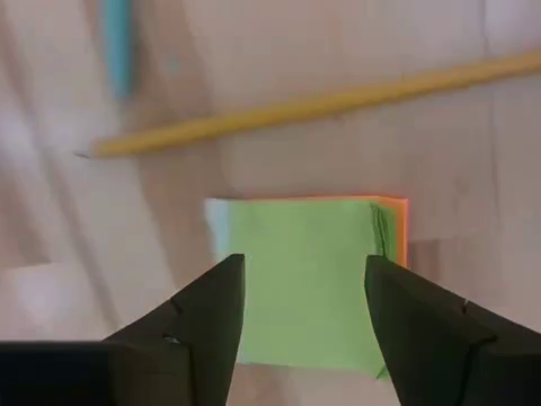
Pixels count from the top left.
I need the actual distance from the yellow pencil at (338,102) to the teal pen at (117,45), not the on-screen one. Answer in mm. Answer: 83 mm
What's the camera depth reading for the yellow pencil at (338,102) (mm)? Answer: 122 mm
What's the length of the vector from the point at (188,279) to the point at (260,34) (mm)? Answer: 102 mm
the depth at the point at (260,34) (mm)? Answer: 123 mm
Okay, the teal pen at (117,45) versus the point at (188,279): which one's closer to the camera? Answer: the teal pen at (117,45)
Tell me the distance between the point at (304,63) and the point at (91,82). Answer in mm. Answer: 82 mm
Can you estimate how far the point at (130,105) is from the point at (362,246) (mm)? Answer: 103 mm
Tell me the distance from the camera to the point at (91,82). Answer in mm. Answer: 140 mm
